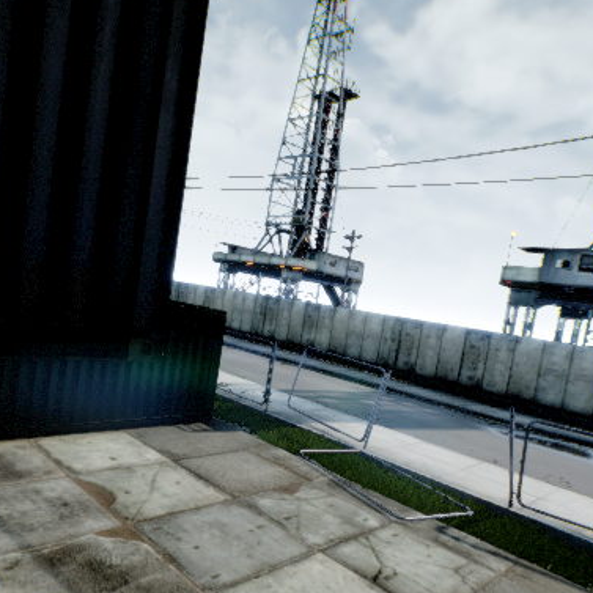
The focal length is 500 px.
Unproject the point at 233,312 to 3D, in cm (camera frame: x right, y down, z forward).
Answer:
(-475, 140, 3779)

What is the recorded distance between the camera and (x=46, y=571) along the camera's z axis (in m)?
5.60

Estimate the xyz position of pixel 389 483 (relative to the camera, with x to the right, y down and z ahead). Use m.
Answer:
(2.00, 4.09, 10.57)

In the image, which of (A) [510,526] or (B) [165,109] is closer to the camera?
(B) [165,109]

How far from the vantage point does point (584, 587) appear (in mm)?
7607

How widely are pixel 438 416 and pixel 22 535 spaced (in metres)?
16.7

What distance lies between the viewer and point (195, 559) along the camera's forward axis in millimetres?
6381

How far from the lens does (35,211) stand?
122 inches

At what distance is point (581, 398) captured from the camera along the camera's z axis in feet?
70.5

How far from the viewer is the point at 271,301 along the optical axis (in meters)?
35.1

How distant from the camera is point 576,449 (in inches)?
704

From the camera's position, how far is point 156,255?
12.0ft

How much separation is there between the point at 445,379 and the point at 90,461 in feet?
66.4

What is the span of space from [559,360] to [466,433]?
749 cm

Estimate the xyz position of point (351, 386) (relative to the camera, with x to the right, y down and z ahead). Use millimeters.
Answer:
(2664, 4486, 24201)

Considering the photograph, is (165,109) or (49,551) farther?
(49,551)

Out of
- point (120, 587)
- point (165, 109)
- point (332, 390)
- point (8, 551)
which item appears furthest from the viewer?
point (332, 390)

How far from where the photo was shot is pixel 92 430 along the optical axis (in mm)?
10846

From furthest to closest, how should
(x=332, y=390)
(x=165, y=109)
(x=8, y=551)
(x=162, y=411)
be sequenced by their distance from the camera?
1. (x=332, y=390)
2. (x=162, y=411)
3. (x=8, y=551)
4. (x=165, y=109)

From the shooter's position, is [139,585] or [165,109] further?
[139,585]

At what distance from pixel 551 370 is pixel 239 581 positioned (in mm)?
20366

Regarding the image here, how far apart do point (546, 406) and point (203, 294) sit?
86.9 ft

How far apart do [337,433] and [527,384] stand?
13.0 meters
